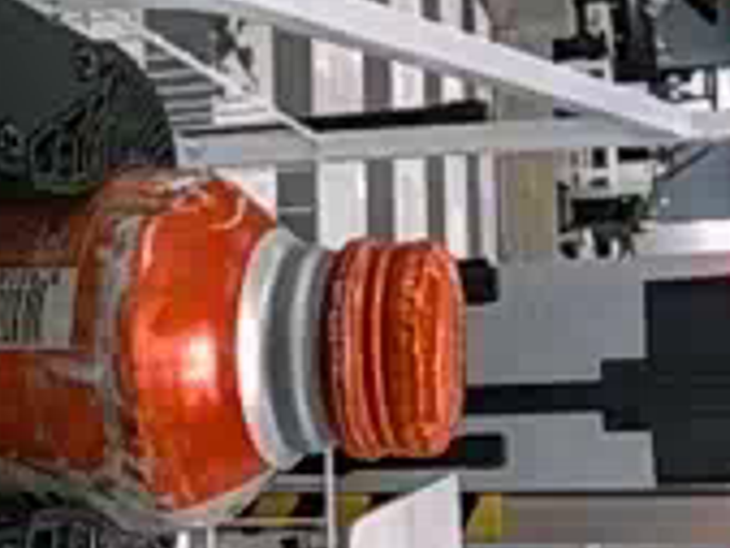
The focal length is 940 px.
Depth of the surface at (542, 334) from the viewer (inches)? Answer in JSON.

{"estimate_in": 81.8}

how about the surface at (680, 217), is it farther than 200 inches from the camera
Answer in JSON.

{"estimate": true}

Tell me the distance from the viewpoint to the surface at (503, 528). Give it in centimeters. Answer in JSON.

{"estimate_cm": 212.0}

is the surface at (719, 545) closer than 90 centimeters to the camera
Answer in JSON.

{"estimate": false}

